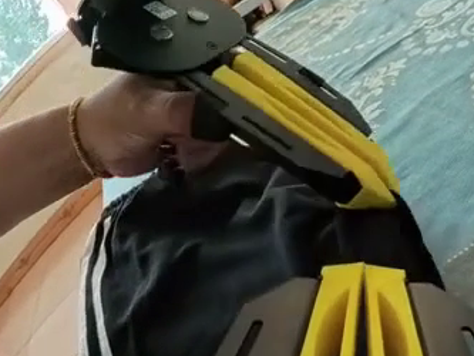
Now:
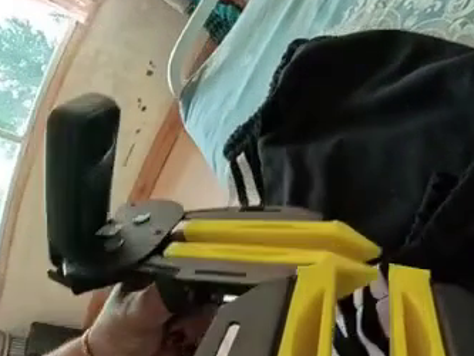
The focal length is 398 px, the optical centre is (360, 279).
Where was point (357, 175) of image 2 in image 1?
[175, 281]
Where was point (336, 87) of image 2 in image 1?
[198, 193]
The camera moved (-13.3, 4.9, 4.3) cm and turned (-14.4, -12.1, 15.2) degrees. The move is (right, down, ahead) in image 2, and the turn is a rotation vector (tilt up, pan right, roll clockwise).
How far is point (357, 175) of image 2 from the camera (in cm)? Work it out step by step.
Match in image 1: (175, 281)
Lens distortion: too large to triangulate
Depth ≈ 45.5 cm
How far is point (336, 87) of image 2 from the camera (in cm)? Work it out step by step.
Match in image 1: (198, 193)
Lens distortion: too large to triangulate
Depth ≈ 51.0 cm
